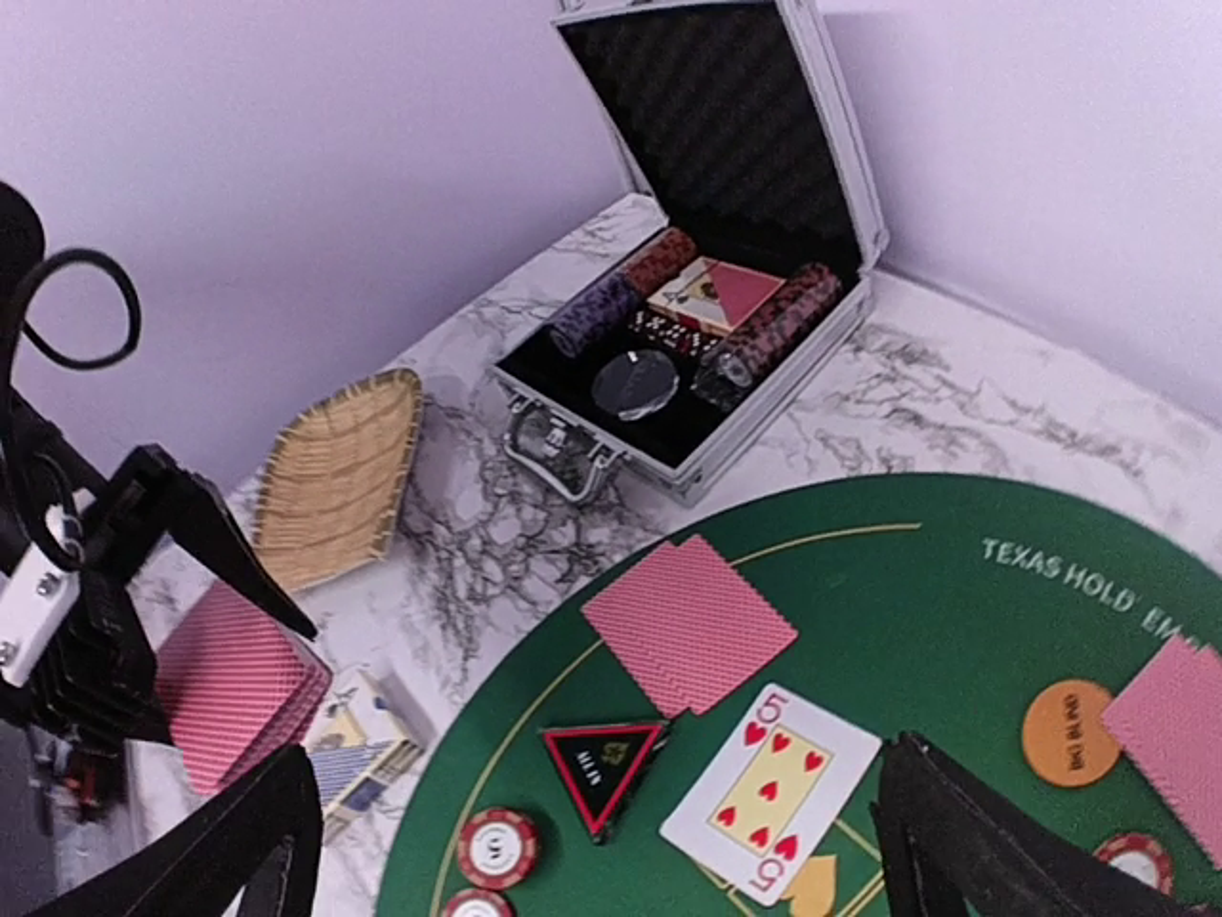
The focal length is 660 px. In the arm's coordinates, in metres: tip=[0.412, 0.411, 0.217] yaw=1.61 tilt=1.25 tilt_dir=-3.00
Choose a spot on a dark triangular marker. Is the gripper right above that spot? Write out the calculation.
Dark triangular marker: pixel (600, 763)
Where the gripper would land: (740, 896)
Offset right in the image ≈ -0.058 m
Offset up in the image ≈ 0.069 m
Image right, in the arm's axes = (cos(yaw), sin(yaw)) = (cos(1.61), sin(1.61)) = (-0.039, 0.999)
Image up, in the arm's axes = (-sin(yaw), cos(yaw)) = (-0.999, -0.039)
Move = offset right * image right + offset up * image up = -0.058 * (-0.039, 0.999) + 0.069 * (-0.999, -0.039) = (-0.067, -0.061) m
Target = tip + move = (0.412, 0.411) + (-0.067, -0.061) = (0.345, 0.350) m
Distance to move = sqrt((-0.067)^2 + (-0.061)^2) = 0.091 m
Lined up (within 0.02 m)? 0.091 >= 0.02, so no
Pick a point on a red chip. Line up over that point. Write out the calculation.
Red chip: pixel (499, 841)
Where the gripper would land: (740, 896)
Offset right in the image ≈ -0.109 m
Offset up in the image ≈ 0.033 m
Image right, in the arm's axes = (cos(yaw), sin(yaw)) = (cos(1.61), sin(1.61)) = (-0.039, 0.999)
Image up, in the arm's axes = (-sin(yaw), cos(yaw)) = (-0.999, -0.039)
Move = offset right * image right + offset up * image up = -0.109 * (-0.039, 0.999) + 0.033 * (-0.999, -0.039) = (-0.029, -0.110) m
Target = tip + move = (0.412, 0.411) + (-0.029, -0.110) = (0.383, 0.301) m
Distance to move = sqrt((-0.029)^2 + (-0.110)^2) = 0.114 m
Lined up already (within 0.02 m)? 0.114 >= 0.02, so no
